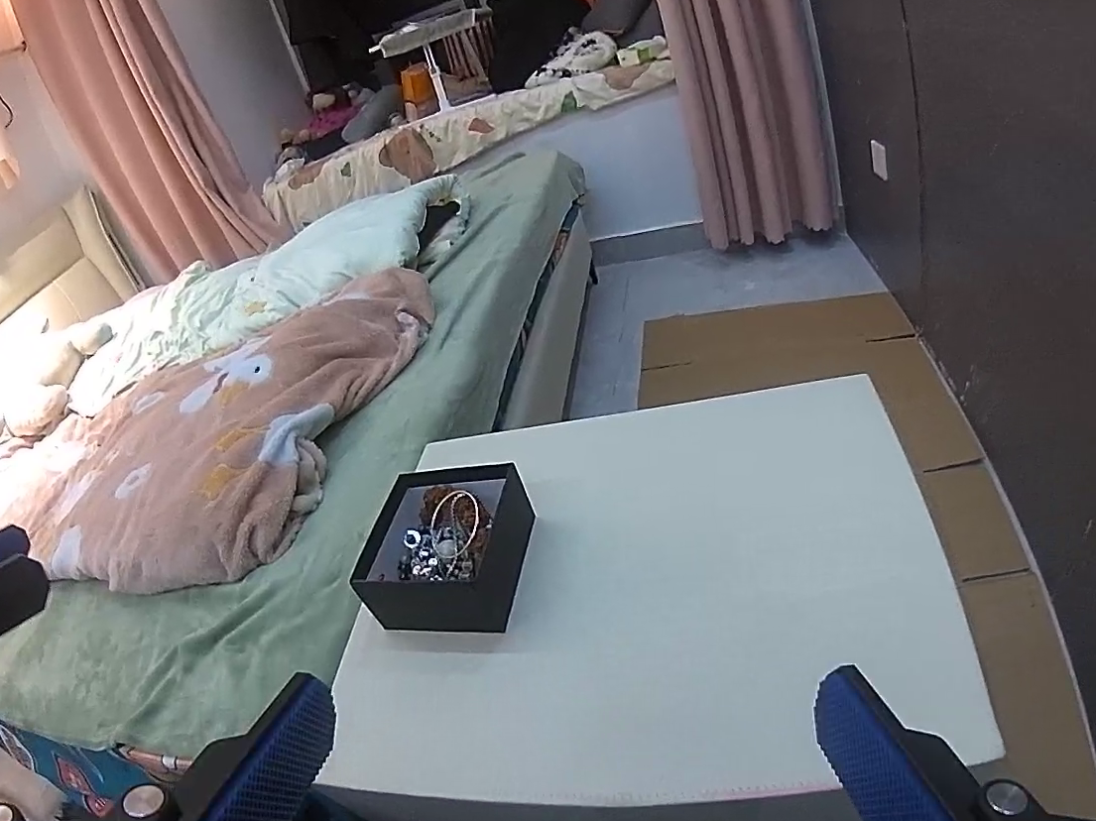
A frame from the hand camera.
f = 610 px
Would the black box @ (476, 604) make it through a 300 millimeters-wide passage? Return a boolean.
true
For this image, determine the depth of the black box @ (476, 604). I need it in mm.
406 millimeters
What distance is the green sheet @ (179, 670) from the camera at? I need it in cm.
48.7 centimeters
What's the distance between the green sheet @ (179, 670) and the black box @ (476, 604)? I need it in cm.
34.2 centimeters
